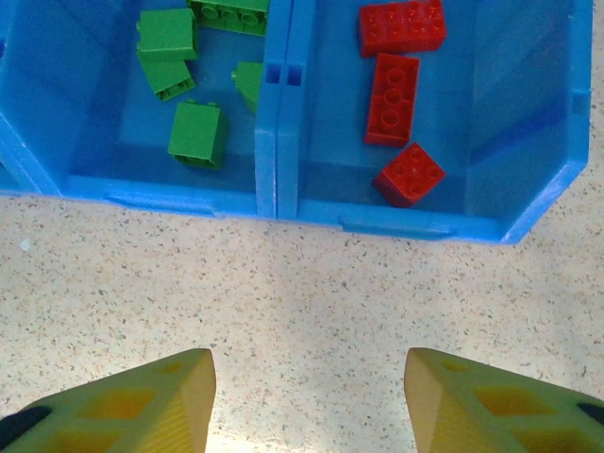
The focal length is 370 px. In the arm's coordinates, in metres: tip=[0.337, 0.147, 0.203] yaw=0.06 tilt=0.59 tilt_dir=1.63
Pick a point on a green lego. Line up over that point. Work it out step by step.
Green lego: pixel (246, 75)
Where the gripper would land: (308, 309)
Offset right in the picture ≈ -0.042 m
Offset up in the picture ≈ 0.169 m
Picture right, in the arm's axes = (cos(yaw), sin(yaw)) = (cos(0.06), sin(0.06)) = (0.998, 0.060)
Picture up, in the arm's axes = (-sin(yaw), cos(yaw)) = (-0.060, 0.998)
Move = offset right × picture right + offset up × picture up = -0.042 × (0.998, 0.060) + 0.169 × (-0.060, 0.998) = (-0.052, 0.166) m
Target = tip + move = (0.337, 0.147) + (-0.052, 0.166) = (0.285, 0.313) m
Length of the move = √((-0.052)² + 0.166²) = 0.174 m
Lined up to begin with (within 0.02 m)? 0.174 ≥ 0.02, so no
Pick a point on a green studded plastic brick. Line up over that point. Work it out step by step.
Green studded plastic brick: pixel (200, 129)
Where the gripper would land: (308, 309)
Offset right in the picture ≈ -0.074 m
Offset up in the picture ≈ 0.129 m
Picture right, in the arm's axes = (cos(yaw), sin(yaw)) = (cos(0.06), sin(0.06)) = (0.998, 0.060)
Picture up, in the arm's axes = (-sin(yaw), cos(yaw)) = (-0.060, 0.998)
Move = offset right × picture right + offset up × picture up = -0.074 × (0.998, 0.060) + 0.129 × (-0.060, 0.998) = (-0.082, 0.124) m
Target = tip + move = (0.337, 0.147) + (-0.082, 0.124) = (0.255, 0.271) m
Length of the move = √((-0.082)² + 0.124²) = 0.149 m
Lined up to begin with (within 0.02 m)? 0.149 ≥ 0.02, so no
